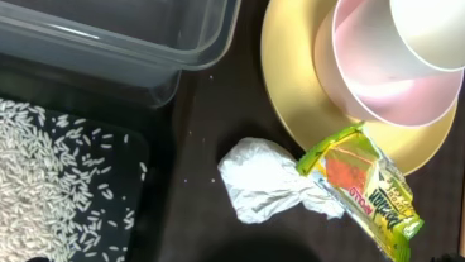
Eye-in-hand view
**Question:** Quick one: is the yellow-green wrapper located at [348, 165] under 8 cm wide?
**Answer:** Yes

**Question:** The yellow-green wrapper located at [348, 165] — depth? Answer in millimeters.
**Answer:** 279

